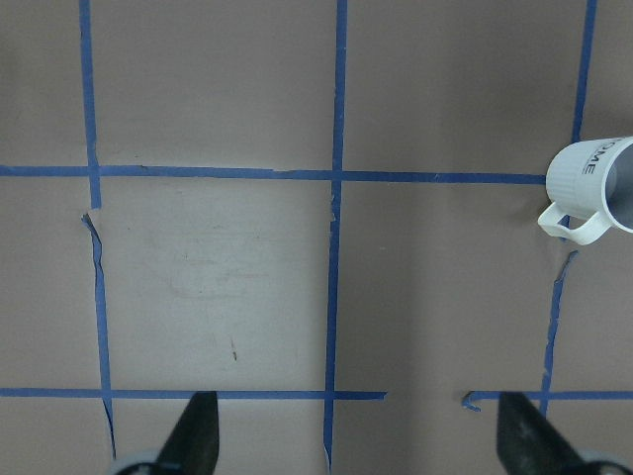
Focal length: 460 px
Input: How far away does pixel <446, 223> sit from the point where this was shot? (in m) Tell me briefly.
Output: Estimated at 0.478 m.
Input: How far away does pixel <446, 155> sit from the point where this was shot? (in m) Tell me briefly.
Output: Estimated at 0.466 m.
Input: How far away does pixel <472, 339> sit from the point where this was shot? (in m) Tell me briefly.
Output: Estimated at 0.501 m.
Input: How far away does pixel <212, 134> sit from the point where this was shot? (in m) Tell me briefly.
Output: Estimated at 0.455 m.
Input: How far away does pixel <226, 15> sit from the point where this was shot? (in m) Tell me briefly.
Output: Estimated at 0.436 m.
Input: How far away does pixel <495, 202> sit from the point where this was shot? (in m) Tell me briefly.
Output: Estimated at 0.475 m.
